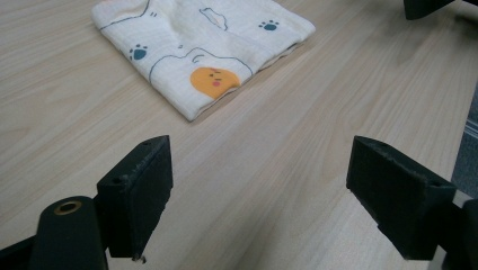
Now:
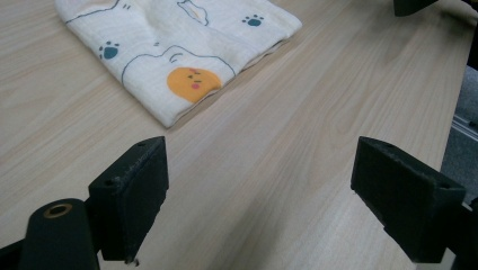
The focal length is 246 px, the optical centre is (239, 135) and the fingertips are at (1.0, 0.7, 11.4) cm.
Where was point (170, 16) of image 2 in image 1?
[193, 22]
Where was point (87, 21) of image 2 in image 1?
[119, 27]
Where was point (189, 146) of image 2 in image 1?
[210, 138]
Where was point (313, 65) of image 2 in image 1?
[327, 66]
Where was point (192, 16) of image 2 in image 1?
[212, 22]
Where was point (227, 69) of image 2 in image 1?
[245, 69]
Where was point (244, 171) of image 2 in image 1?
[261, 161]
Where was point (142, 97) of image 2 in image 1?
[168, 93]
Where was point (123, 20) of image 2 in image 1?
[150, 26]
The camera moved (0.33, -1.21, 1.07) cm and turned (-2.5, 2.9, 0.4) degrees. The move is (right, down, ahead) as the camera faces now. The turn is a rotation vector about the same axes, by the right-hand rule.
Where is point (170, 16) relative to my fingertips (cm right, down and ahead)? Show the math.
In image 1: (193, 22)
Lens distortion: small
With the camera's turn undone = (193, 22) rotated by (2.5, -2.9, -0.4) degrees = (178, 8)
Shift in x = 178 - 170 = 8 px, too small to triangulate
Estimated depth: about 19.0 cm
Right of the camera = (x - centre x) * depth / focal length = (170 - 239) * 19.0 / 246 = -5.3 cm
Down from the camera = (y - centre y) * depth / focal length = (16 - 135) * 19.0 / 246 = -9.2 cm
Offset = (right, down, depth) - fingertips = (-5.3, -9.2, 19.0) - (1.0, 0.7, 11.4) = (-6.3, -9.9, 7.6) cm
Would closing now pinch that exact spot? no
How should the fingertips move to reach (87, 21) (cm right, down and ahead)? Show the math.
In image 1: (119, 27)
Lens distortion: small
With the camera's turn undone = (119, 27) rotated by (2.5, -2.9, -0.4) degrees = (100, 12)
Shift in x = 100 - 87 = 13 px
Pixels from centre = 100 - 239 = -139 px
Depth = (focal length * move right - pixels from centre * move ahead) / shift = (246 * 0.33 - (-139) * 1.07) / 13 = (81.18 - (-148.73)) / 13 = 229.91 / 13 = 17.7 cm
Right of the camera: about -11.1 cm
Down from the camera: about -8.3 cm
Offset = (right, down, depth) - fingertips = (-11.1, -8.3, 17.7) - (1.0, 0.7, 11.4) = (-12.1, -9.0, 6.3) cm
Would closing now pinch that exact spot? no
